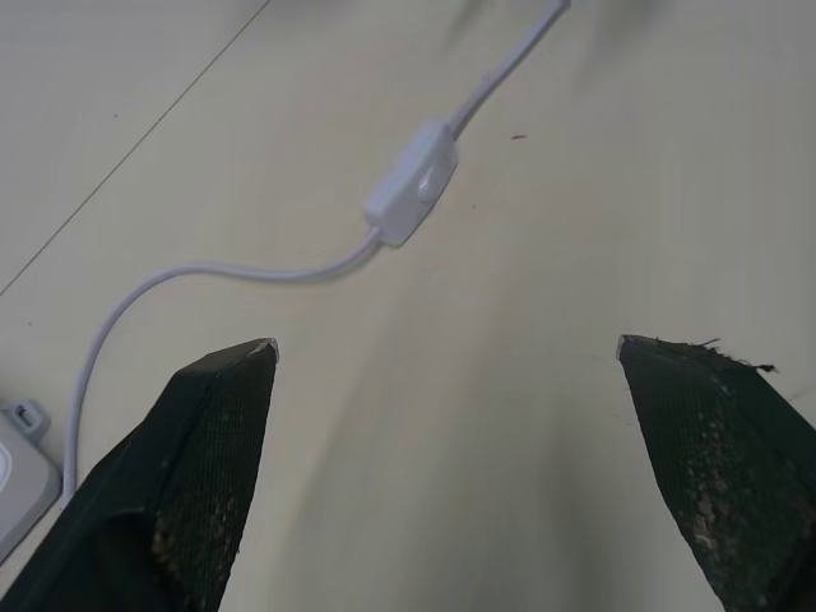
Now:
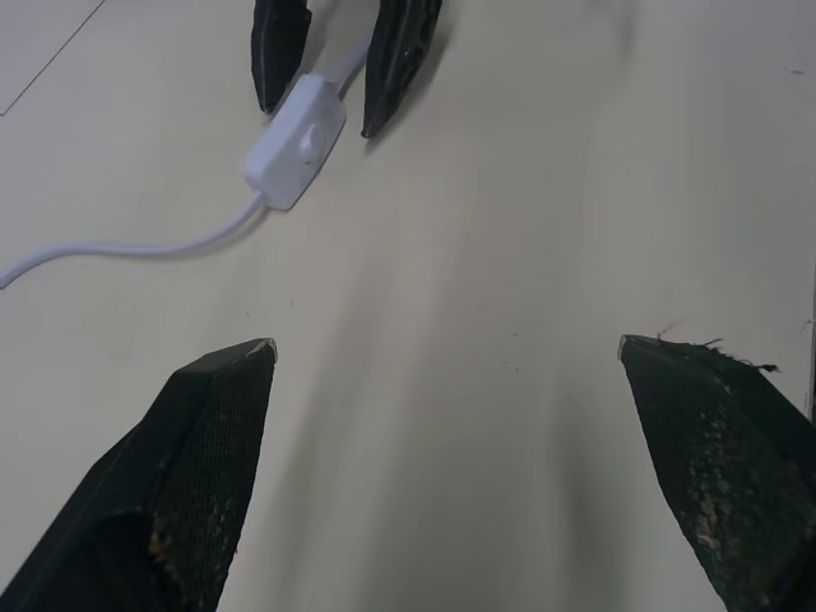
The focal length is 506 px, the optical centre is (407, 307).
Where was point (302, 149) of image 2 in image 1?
[420, 189]
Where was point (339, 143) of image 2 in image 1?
[450, 184]
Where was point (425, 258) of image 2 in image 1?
[535, 302]
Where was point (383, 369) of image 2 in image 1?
[491, 409]
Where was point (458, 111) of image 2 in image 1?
[571, 160]
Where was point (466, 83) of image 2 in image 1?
[580, 132]
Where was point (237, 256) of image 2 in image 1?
[350, 287]
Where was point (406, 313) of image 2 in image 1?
[515, 355]
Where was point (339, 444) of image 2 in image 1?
[445, 479]
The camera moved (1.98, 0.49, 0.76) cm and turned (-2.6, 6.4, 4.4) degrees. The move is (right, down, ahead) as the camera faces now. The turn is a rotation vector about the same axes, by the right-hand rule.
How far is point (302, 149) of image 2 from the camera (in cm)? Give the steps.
Match in image 1: (420, 189)
Lens distortion: small
Without the rotation = (420, 189) rotated by (2.6, -6.4, -4.4) degrees = (353, 165)
Shift in x = 353 - 302 = 51 px
Pixels from centre = 353 - 407 = -54 px
Depth = (focal length * move right - pixels from centre * move ahead) / shift = (506 * 1.98 - (-54) * 0.76) / 51 = (1001.88 - (-41.04)) / 51 = 1042.92 / 51 = 20.4 cm
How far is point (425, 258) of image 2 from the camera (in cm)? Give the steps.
Match in image 1: (535, 302)
Lens distortion: small
Without the rotation = (535, 302) rotated by (2.6, -6.4, -4.4) degrees = (475, 272)
Shift in x = 475 - 425 = 50 px
Pixels from centre = 475 - 407 = 68 px
Depth = (focal length * move right - pixels from centre * move ahead) / shift = (506 * 1.98 - 68 * 0.76) / 50 = (1001.88 - 51.68) / 50 = 950.2 / 50 = 19.0 cm
